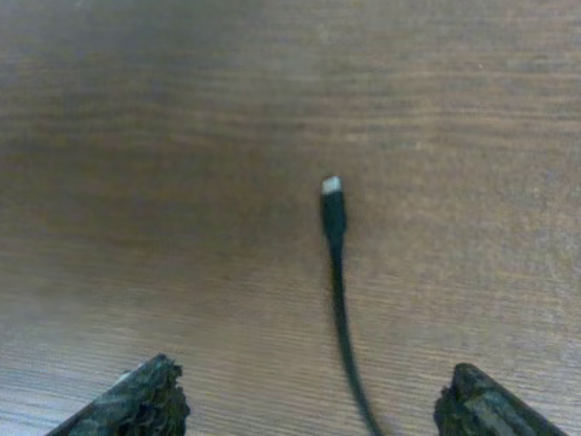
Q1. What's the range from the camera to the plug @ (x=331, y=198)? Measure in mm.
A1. Estimated at 211 millimeters.

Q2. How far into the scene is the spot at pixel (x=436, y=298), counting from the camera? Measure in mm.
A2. Roughly 191 millimeters from the viewpoint.

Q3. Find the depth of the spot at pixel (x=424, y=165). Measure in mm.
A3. 204 millimeters from the camera.

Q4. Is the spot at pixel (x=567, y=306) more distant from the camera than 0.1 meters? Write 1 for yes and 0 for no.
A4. 1

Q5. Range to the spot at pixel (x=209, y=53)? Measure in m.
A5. The spot at pixel (x=209, y=53) sits about 0.252 meters away.

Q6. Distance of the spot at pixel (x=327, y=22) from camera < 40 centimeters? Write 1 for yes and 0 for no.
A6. 1

